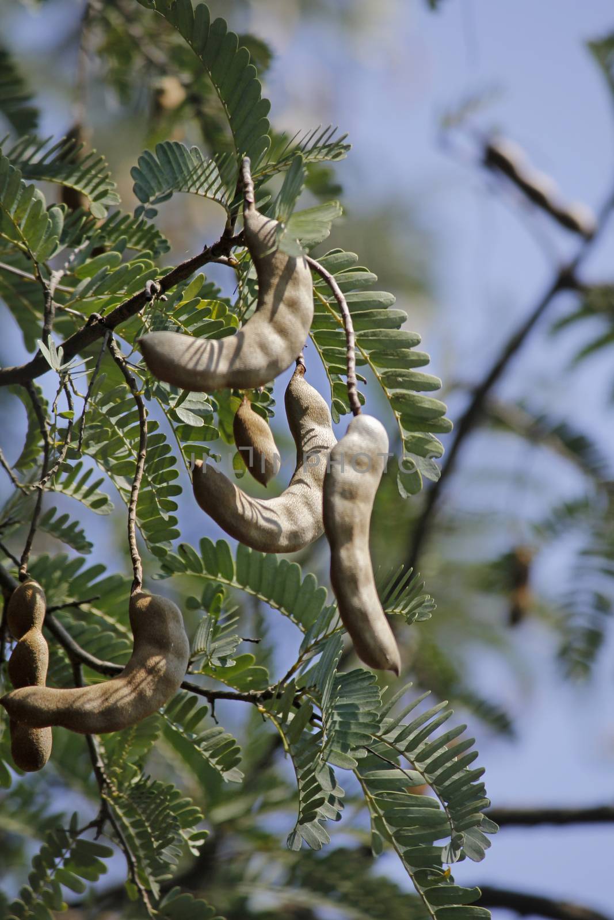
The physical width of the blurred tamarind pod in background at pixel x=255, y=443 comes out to 0.7 inches.
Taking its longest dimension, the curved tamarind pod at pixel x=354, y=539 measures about 4.0 inches.
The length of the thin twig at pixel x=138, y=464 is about 4.7 inches.
